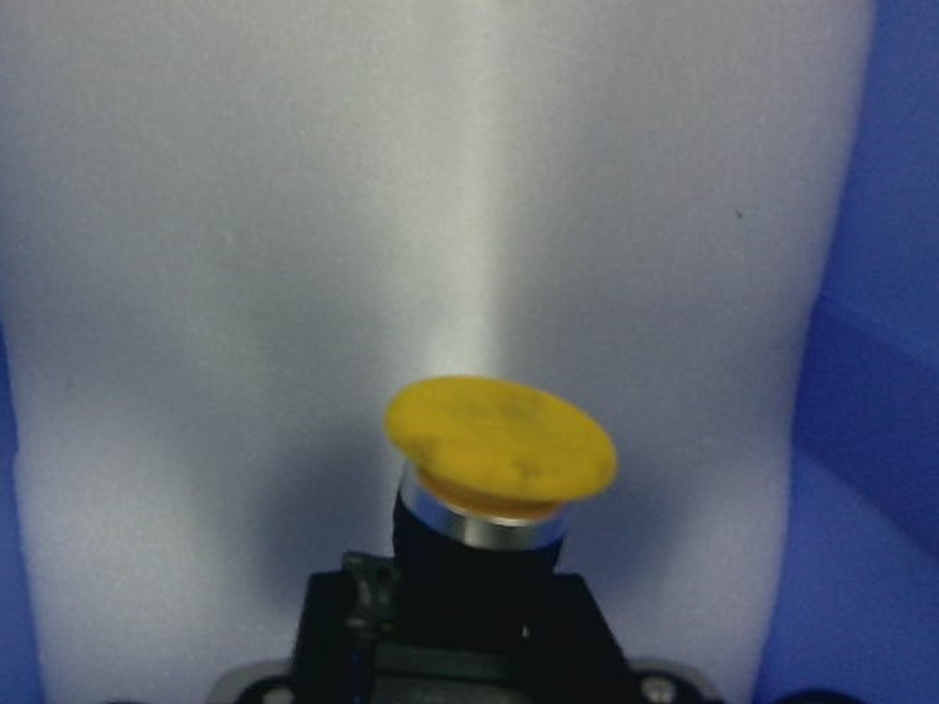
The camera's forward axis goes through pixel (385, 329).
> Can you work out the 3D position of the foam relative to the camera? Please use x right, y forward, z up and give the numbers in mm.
-16, 160, 33
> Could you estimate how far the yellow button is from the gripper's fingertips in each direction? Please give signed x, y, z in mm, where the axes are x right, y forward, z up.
7, -19, 37
